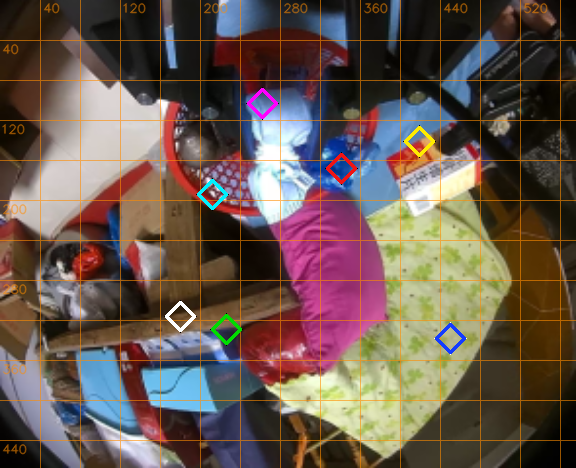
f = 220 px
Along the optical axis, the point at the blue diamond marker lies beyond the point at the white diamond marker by 412 millimeters.
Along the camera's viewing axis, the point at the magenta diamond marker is 91 millimeters out.
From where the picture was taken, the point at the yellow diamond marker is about 164 millimeters away.
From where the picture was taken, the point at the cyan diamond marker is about 271 millimeters away.
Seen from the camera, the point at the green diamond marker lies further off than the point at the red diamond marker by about 183 millimeters.
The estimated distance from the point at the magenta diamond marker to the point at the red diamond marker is 180 millimeters.
